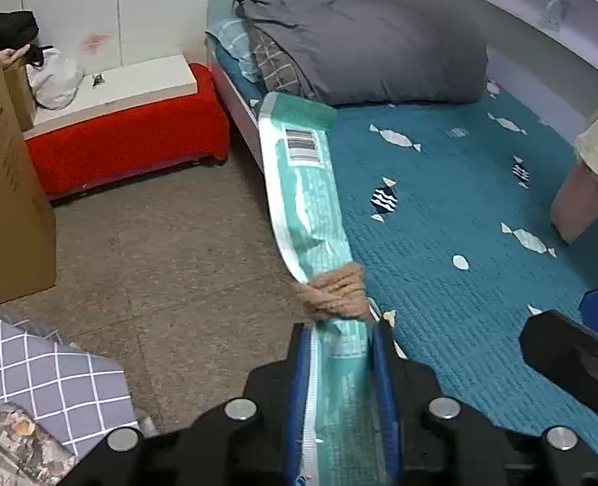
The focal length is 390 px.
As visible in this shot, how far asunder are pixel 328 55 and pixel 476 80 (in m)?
0.63

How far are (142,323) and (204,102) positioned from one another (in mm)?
803

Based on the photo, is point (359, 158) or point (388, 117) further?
point (388, 117)

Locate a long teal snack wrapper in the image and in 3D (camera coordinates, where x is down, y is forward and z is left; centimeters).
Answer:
(307, 201), at (-1.4, 13.3, -0.3)

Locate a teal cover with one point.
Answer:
(461,220)

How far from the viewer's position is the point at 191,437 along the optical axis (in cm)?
7.1

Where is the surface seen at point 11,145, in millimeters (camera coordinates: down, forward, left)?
(-289, 918, 891)

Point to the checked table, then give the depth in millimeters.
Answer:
(71, 383), 330 millimeters

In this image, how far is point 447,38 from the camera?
1.15 m

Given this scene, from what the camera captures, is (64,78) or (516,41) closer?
(64,78)

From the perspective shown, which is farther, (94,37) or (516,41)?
(516,41)

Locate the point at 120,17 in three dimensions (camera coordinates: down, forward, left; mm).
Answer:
(-883, 1238, 737)

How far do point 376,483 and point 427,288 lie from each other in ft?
2.41

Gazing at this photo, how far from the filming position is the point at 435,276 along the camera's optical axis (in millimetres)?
806

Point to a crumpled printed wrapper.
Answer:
(11, 446)

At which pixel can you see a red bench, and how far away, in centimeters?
(128, 138), 129.4 centimeters

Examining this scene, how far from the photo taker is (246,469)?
67 mm

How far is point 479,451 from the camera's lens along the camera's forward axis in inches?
2.40

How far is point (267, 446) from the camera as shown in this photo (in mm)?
73

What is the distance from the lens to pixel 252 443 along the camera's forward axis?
7.4cm

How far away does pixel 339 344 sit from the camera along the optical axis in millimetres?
113

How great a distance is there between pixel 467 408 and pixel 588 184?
90.9cm
